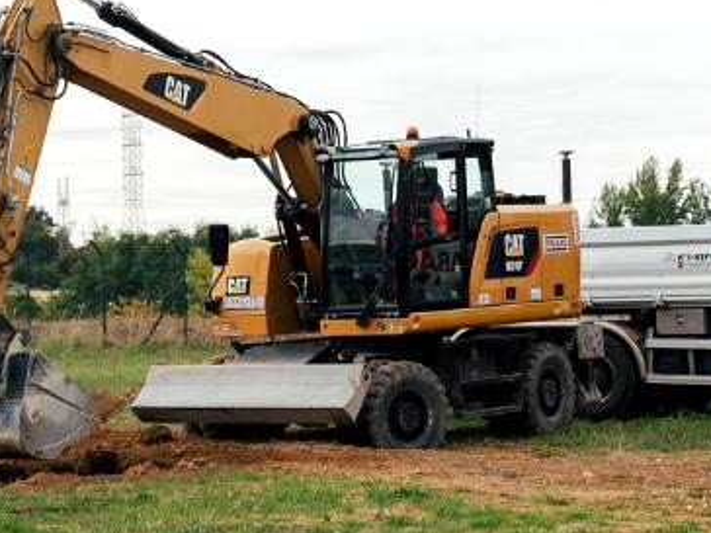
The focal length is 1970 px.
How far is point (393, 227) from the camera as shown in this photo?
18402mm

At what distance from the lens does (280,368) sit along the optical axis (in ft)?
58.7

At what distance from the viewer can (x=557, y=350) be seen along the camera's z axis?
2041cm

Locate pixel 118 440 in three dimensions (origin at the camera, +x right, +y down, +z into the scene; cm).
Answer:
(-212, 156, 1761)

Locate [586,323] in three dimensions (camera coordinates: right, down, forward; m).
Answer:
(2.50, 0.61, 21.59)

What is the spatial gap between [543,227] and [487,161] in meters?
1.07

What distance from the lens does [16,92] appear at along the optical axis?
54.6ft

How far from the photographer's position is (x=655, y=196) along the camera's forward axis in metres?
57.9

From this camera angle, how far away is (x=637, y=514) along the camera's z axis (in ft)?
44.0

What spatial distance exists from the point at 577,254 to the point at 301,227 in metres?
2.95

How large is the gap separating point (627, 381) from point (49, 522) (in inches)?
409

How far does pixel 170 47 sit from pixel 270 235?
2396mm

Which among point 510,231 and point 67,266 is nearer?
point 510,231

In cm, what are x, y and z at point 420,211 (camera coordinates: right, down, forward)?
(61, -51, 1852)

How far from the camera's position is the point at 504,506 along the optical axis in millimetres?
13788

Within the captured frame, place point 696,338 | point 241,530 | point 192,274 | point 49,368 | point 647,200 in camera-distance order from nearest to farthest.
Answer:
point 241,530 < point 49,368 < point 696,338 < point 192,274 < point 647,200

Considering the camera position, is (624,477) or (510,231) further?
(510,231)

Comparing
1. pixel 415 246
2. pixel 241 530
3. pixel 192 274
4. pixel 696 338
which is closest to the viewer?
pixel 241 530

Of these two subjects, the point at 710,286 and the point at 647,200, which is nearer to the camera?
the point at 710,286

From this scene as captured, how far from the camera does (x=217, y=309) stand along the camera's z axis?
19.2 metres

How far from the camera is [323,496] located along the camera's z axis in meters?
13.9

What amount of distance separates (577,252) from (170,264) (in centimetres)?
2448

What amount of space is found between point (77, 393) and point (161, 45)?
387 cm
